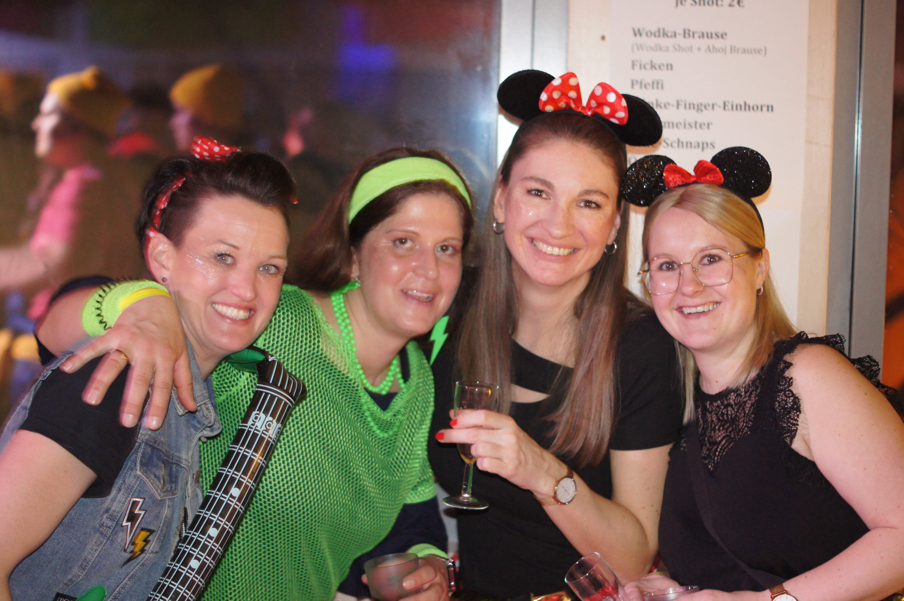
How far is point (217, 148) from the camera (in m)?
2.264
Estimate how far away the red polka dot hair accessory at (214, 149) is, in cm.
228.0
